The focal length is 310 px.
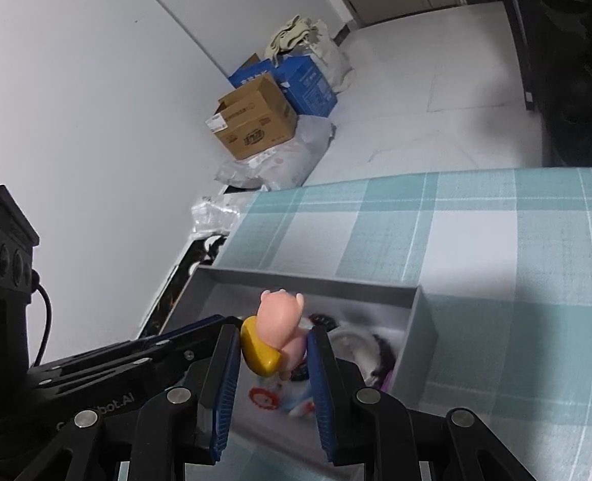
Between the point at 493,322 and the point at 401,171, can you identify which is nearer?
the point at 493,322

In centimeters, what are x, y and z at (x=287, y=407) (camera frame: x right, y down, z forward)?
(-0.4, 11.3, 19.1)

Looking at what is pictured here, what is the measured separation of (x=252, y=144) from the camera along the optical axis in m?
1.124

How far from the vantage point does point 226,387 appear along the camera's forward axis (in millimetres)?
84

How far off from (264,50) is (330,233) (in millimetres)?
1472

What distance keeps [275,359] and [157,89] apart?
1.173 m

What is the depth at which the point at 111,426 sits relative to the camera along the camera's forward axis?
61 mm

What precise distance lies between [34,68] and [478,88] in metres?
1.527

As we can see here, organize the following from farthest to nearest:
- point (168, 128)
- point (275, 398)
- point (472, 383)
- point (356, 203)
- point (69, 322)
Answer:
point (168, 128)
point (69, 322)
point (356, 203)
point (275, 398)
point (472, 383)

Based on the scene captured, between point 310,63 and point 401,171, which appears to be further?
point 310,63

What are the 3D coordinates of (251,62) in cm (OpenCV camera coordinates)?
(-19.7, -84.5, 130.4)

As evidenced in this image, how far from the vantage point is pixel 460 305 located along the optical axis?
0.592 ft

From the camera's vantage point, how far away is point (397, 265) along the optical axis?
0.227 m

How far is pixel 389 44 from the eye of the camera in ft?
5.079

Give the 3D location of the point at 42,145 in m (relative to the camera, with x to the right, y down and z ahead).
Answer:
(-0.765, -0.303, 0.695)

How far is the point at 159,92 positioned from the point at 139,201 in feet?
1.373

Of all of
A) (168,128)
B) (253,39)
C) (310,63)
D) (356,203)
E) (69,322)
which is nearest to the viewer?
(356,203)

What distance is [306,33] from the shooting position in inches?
45.69

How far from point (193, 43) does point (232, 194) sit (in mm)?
686

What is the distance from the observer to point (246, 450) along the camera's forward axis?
0.188 metres

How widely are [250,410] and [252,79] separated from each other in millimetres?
1237

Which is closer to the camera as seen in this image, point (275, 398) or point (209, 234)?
point (275, 398)

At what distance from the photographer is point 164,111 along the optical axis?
3.324 feet
